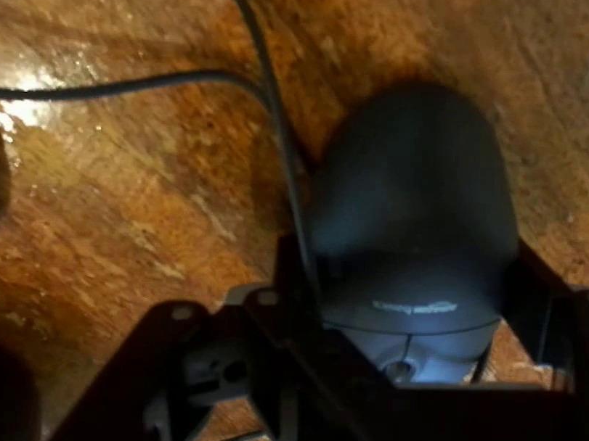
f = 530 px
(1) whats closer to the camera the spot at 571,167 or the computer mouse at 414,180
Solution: computer mouse at 414,180
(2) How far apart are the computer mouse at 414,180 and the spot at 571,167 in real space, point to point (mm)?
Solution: 63
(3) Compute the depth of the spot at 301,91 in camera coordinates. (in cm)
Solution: 14.3
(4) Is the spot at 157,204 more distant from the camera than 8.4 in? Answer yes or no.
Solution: no
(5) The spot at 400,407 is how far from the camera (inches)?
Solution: 3.2
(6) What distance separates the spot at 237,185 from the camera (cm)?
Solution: 15.6
